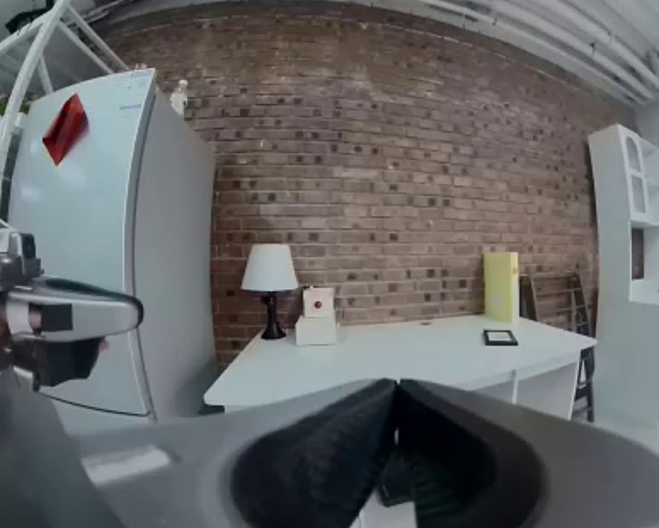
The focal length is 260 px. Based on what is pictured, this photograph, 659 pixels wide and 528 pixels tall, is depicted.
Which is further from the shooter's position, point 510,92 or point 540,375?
point 510,92

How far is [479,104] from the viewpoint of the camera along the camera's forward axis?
1.146 m

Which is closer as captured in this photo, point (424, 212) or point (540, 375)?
point (540, 375)

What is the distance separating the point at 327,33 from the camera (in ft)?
3.717

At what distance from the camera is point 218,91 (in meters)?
1.142

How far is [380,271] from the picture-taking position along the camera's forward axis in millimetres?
1172

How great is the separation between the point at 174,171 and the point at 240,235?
0.433 metres

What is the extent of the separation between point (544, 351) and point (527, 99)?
1567mm

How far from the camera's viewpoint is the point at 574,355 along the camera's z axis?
577 millimetres

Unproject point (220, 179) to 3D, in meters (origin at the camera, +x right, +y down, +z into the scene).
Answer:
(-0.506, -0.373, 1.154)

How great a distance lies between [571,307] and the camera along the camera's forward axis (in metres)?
1.157

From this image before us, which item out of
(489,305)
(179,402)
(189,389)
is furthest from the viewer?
(489,305)

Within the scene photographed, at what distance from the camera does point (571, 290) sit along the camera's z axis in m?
1.158

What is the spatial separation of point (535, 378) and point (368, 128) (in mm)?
1356

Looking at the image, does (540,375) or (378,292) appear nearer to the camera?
(540,375)

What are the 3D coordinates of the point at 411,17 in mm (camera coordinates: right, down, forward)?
(392, -1486, 1129)

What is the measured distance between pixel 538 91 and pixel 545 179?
667mm

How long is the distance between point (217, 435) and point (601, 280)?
2047 mm

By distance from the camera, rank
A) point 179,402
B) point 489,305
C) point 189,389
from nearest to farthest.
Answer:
point 179,402
point 189,389
point 489,305

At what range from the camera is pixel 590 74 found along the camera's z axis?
3.572ft

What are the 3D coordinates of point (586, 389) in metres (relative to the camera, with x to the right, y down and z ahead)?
(1.487, 0.804, 0.974)

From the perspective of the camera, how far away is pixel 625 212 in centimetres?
88.2

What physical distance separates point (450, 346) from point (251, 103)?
137.1 centimetres
